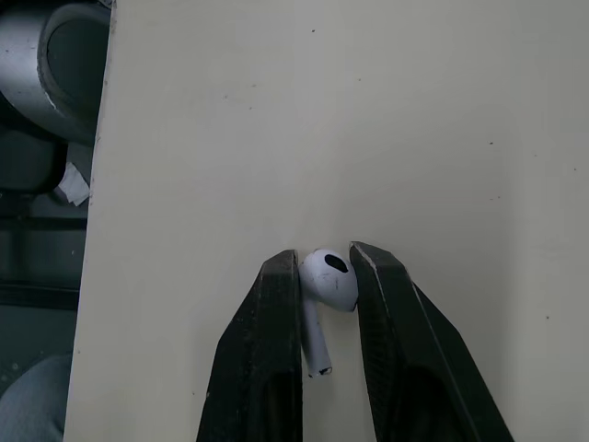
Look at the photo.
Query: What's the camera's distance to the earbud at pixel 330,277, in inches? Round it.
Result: 3
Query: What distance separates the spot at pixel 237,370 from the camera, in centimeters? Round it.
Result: 6
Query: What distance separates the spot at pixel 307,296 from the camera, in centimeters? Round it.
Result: 9
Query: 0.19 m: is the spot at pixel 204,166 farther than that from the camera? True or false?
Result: False
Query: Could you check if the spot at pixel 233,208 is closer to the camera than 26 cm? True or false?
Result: True
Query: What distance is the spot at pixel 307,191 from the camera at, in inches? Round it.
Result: 4
